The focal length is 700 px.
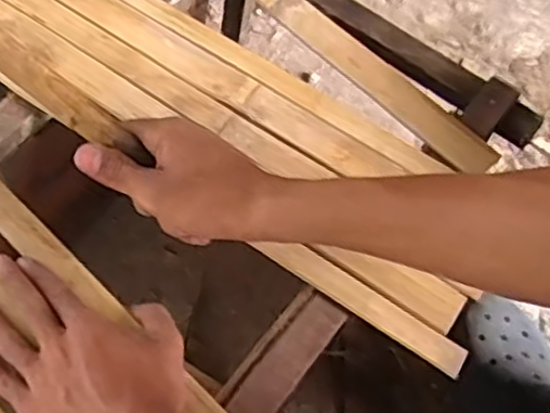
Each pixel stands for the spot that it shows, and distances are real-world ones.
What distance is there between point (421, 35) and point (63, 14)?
1.914 ft

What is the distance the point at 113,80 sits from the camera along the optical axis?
0.59m

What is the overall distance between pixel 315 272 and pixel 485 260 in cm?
15.9

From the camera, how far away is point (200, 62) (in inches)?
23.81

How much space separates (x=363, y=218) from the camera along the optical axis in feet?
1.39

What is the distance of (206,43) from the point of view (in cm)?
61.3

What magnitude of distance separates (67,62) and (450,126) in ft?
1.10

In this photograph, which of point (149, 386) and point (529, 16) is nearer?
point (149, 386)

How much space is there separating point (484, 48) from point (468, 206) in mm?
682

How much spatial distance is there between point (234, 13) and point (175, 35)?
220mm

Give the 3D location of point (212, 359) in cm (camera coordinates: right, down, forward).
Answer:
(-7.0, 16.7, 78.2)

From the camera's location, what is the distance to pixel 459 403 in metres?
0.77

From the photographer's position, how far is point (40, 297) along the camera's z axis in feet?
1.57

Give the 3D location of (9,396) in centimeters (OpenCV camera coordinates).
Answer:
(-17.8, 12.6, 46.2)

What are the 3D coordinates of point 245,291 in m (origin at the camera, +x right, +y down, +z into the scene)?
(-0.035, 0.095, 0.805)

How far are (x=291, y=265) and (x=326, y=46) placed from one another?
21.2 cm

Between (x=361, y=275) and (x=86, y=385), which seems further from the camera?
(x=361, y=275)

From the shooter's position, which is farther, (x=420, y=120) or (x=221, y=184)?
(x=420, y=120)

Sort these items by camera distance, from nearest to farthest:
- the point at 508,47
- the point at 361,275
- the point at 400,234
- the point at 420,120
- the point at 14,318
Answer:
the point at 400,234 < the point at 14,318 < the point at 361,275 < the point at 420,120 < the point at 508,47

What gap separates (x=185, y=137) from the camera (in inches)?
17.19

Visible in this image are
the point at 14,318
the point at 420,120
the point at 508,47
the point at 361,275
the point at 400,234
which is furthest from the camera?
the point at 508,47

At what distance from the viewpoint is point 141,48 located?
60.8cm

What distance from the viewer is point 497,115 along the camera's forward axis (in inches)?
24.95
